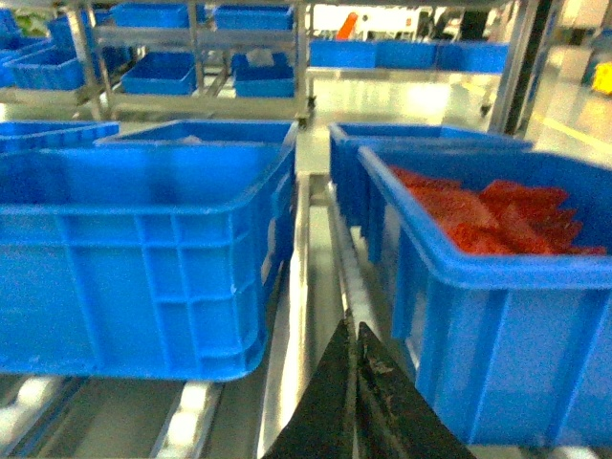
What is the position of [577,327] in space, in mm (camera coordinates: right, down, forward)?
(173, 60, 250)

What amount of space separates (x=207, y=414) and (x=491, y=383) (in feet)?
0.770

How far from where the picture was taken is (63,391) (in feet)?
1.196

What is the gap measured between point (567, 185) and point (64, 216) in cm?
68.5

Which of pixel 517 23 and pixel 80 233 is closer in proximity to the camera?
pixel 80 233

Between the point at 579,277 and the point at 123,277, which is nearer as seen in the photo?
the point at 579,277

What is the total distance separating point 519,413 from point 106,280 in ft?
1.095

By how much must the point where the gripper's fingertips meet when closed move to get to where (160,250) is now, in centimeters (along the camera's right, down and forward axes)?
(-12.6, -1.3, 19.3)

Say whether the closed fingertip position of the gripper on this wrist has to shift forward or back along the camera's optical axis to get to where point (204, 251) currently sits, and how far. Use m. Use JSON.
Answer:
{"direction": "forward", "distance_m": 0.193}

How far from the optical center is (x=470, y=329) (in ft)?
0.842

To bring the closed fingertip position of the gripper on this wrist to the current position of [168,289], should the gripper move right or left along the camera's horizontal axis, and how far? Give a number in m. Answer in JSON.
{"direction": "left", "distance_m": 0.125}

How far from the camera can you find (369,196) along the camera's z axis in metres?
0.615

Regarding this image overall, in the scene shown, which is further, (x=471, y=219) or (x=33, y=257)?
(x=471, y=219)

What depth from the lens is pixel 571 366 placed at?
26.3cm

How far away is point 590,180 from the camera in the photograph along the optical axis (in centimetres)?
56.9

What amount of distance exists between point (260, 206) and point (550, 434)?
0.292 m

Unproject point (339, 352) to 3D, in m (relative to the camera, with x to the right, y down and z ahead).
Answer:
(0.006, 0.025, 0.081)

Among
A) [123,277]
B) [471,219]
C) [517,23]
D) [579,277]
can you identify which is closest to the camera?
[579,277]

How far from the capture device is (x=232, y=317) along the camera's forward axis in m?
0.323

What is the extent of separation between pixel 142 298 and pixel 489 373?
26.7cm

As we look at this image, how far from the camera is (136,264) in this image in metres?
0.300

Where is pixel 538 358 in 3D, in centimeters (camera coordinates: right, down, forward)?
(15.4, 8.3, 26.0)

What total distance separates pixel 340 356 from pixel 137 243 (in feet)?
0.824

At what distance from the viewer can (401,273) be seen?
37.9cm

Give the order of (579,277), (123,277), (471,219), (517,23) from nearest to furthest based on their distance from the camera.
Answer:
(579,277) → (123,277) → (471,219) → (517,23)

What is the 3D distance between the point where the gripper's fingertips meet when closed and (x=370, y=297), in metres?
0.481

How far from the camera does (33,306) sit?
0.323 m
